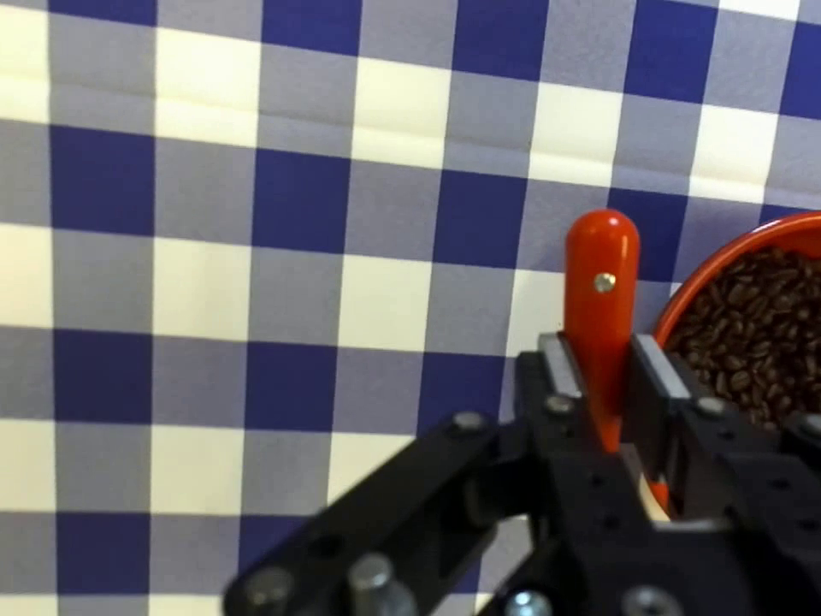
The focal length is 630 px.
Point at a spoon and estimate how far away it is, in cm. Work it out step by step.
Position in the image: (600, 309)
Endpoints: (562, 329), (631, 331)
Size in pixels = √((631 − 562)² + (331 − 329)²) = 69 px
True size ≈ 1.7 cm
Distance from the camera = focal length × true size ÷ size in pixels = 630 × 1.7 ÷ 69 = 15.5 cm
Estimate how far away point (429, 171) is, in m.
0.29
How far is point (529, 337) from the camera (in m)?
0.31
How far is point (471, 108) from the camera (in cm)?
28.6
